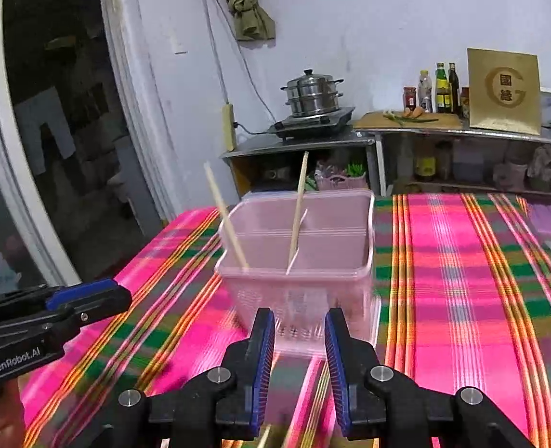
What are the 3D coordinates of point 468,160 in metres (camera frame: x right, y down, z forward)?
(0.918, -0.323, 1.181)

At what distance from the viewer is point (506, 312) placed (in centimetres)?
24.7

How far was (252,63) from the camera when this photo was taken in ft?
5.172

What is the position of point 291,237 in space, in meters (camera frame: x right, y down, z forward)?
(0.015, 0.012, 0.279)

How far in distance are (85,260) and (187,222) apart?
239.9cm

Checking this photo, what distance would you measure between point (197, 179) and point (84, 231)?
211.5cm

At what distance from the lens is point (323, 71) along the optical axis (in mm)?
1453

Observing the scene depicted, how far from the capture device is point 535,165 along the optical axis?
971 mm

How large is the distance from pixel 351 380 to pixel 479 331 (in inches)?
10.39

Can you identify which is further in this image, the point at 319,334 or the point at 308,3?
the point at 308,3

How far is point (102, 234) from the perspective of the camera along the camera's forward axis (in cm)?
277.9

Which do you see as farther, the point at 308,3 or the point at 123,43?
the point at 308,3

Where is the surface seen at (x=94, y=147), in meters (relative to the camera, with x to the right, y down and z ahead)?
(-1.916, -0.823, 2.629)

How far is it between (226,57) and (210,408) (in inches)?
63.23

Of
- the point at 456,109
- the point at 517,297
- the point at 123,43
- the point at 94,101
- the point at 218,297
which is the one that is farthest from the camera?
the point at 94,101

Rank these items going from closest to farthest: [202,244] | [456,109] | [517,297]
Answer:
1. [517,297]
2. [202,244]
3. [456,109]

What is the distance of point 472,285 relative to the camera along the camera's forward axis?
302 mm

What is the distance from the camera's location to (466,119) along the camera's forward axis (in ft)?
3.349

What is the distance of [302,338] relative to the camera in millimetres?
285

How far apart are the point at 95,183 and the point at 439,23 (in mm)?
3213

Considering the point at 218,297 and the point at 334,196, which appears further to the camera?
the point at 218,297

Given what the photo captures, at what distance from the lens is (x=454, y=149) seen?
3.933 ft

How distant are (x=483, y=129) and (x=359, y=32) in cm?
82.4
